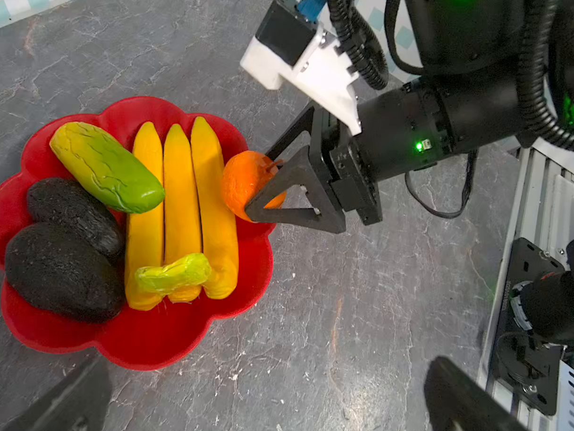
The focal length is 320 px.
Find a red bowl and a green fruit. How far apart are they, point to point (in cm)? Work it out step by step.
Red bowl: pixel (146, 345), depth ≈ 24.8 cm
Green fruit: pixel (107, 165), depth ≈ 27.2 cm
Gap in the image plane ≈ 14.1 cm
Depth gap = 27.2 - 24.8 = 2.4 cm
Straight-line distance = sqrt(gap in the image plane^2 + depth gap^2) = sqrt(14.1^2 + 2.4^2) = 14.3 cm
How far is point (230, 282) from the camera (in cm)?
26.7
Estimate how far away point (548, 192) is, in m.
0.51
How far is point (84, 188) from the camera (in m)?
0.28
